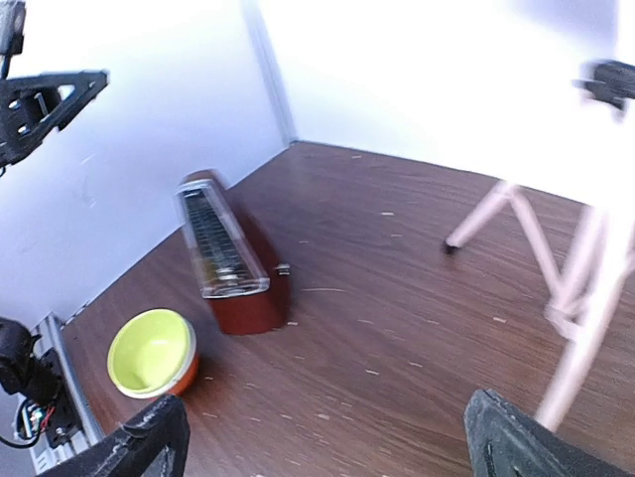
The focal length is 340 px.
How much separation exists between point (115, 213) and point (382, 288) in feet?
1.76

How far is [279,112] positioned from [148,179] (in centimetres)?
37.3

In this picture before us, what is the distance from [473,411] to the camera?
8.7 cm

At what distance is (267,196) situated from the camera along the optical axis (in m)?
0.66

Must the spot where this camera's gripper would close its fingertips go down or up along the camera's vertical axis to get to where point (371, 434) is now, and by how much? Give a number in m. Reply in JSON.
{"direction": "down", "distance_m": 0.137}

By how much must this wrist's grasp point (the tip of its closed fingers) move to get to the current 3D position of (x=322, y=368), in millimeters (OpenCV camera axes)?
(-1, 91, 263)

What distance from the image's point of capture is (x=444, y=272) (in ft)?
1.37

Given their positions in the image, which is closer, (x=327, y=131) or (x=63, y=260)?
(x=63, y=260)

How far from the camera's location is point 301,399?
0.33m

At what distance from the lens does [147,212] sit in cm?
64.9

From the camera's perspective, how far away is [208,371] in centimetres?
37.8

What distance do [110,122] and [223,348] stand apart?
47.2 centimetres

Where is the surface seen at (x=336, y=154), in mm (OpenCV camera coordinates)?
(32, -181, 731)

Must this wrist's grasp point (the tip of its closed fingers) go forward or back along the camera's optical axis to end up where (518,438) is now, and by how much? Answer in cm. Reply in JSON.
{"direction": "back", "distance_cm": 3.1}

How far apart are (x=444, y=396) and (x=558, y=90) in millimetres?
454

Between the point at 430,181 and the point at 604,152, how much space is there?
0.31m

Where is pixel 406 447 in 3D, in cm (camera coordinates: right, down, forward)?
(7.9, 19.8, 26.7)

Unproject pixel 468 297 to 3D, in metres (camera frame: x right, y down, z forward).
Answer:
(0.178, 0.074, 0.379)

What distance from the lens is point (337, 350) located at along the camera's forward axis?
36.9cm

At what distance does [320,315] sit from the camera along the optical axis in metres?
0.41

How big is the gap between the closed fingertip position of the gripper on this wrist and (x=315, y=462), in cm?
24.4

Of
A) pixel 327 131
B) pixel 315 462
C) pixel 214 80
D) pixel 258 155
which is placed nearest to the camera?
pixel 315 462

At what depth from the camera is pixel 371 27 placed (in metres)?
0.54

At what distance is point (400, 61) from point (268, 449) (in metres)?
0.62

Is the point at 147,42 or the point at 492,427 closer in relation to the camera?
the point at 492,427

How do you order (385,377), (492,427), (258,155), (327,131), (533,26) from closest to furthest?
(492,427) → (385,377) → (533,26) → (327,131) → (258,155)
